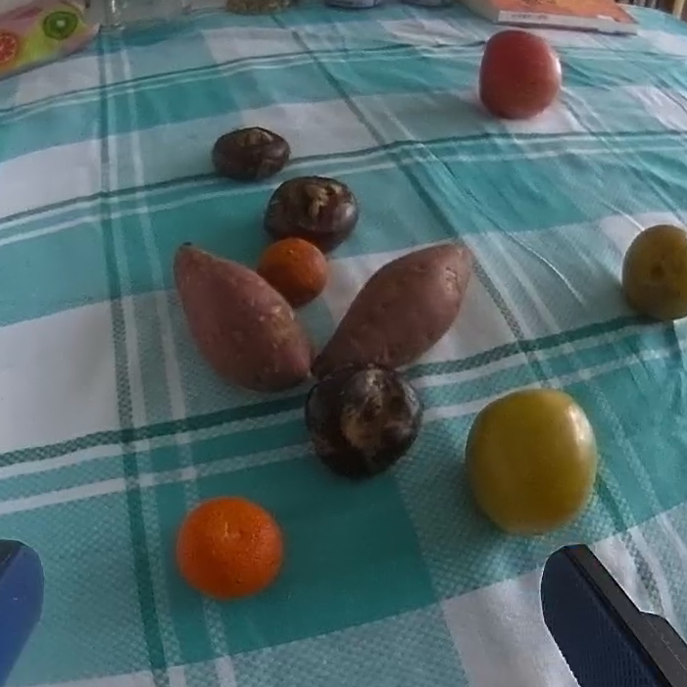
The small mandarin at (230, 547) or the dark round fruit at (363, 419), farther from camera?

The dark round fruit.

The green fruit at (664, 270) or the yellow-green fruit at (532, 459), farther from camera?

The green fruit.

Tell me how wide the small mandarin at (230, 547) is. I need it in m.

About 0.035m.

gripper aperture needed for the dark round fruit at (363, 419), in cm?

About 4.2cm.

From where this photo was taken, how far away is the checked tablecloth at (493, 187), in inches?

About 13.5in.

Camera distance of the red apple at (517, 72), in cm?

About 35.9cm.

